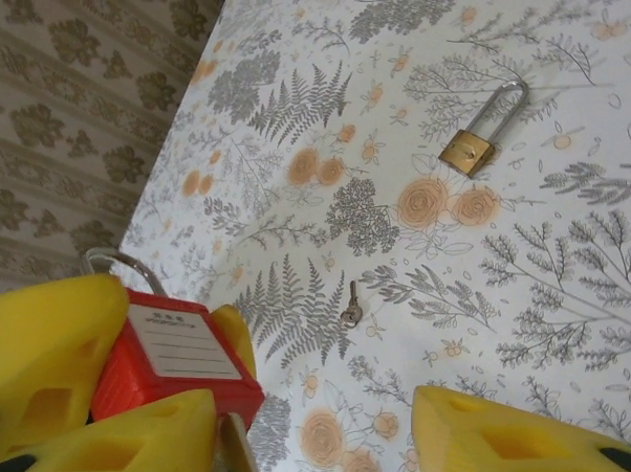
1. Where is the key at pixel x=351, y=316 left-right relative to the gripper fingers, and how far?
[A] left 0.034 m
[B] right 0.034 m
B
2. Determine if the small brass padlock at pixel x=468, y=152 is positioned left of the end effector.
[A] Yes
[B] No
B
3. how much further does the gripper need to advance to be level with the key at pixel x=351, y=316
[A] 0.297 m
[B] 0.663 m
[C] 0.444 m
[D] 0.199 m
D
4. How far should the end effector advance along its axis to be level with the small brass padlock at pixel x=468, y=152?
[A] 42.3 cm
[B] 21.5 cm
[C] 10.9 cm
B
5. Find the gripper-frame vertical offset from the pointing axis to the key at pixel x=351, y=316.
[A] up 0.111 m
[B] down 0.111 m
B
